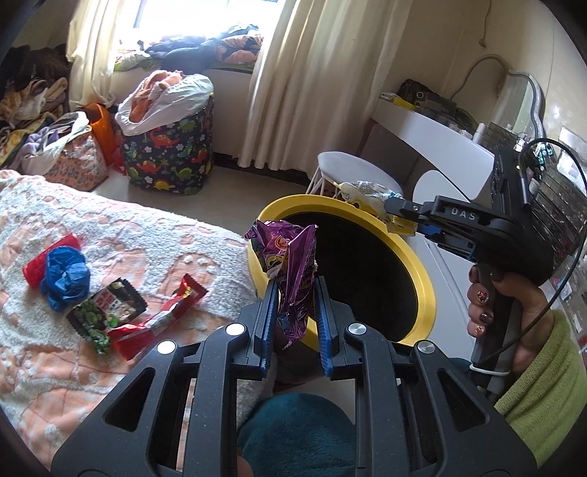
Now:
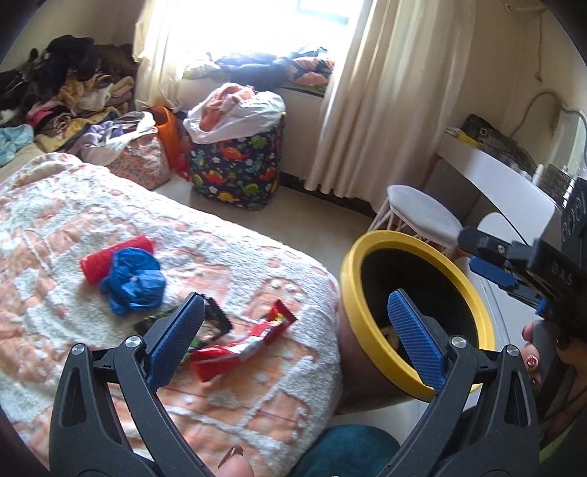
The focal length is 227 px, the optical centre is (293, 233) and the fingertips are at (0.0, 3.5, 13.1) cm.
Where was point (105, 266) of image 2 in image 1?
[41, 269]
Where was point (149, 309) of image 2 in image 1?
[77, 299]
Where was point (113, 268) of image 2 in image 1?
[47, 269]
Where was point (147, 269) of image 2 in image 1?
[73, 263]
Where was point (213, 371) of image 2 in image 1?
[131, 348]
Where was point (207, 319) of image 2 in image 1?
[124, 300]
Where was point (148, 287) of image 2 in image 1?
[74, 279]
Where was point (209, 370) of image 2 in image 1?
[128, 347]
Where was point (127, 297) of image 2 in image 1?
[60, 292]
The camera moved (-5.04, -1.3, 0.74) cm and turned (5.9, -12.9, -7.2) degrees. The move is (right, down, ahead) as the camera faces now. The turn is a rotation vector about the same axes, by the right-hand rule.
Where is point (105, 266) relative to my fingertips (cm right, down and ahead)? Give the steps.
In image 1: (41, 269)
Lens distortion: too large to triangulate
Estimated depth ≈ 17.1 cm
Right of the camera ≈ -19.3 cm
Down from the camera ≈ 3.4 cm
From the fingertips = (right, down, depth) - fingertips = (-19.3, 3.4, 17.1) - (0.0, 3.5, 13.1) = (-19.3, -0.1, 4.0) cm
Between the fingers? no
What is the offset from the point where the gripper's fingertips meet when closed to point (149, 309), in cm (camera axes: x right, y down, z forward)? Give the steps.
In image 1: (77, 299)
Lens distortion: too large to triangulate
Estimated depth ≈ 16.7 cm
Right of the camera ≈ -13.1 cm
Down from the camera ≈ 6.9 cm
From the fingertips = (right, down, depth) - fingertips = (-13.1, 6.9, 16.7) - (0.0, 3.5, 13.1) = (-13.1, 3.4, 3.6) cm
Between the fingers? no
